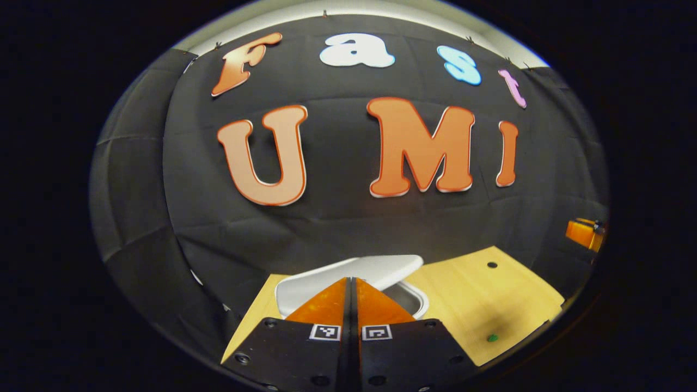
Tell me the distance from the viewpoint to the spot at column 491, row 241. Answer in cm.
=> 69.0 cm from the camera.
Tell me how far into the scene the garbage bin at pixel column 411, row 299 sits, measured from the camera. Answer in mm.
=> That's 262 mm.
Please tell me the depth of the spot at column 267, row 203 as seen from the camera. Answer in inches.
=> It's 20.8 in away.
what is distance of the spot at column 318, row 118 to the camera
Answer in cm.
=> It's about 43.2 cm away.
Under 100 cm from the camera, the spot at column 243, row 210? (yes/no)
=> yes
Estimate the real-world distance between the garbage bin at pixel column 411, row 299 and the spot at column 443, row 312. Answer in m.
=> 0.350 m or so.
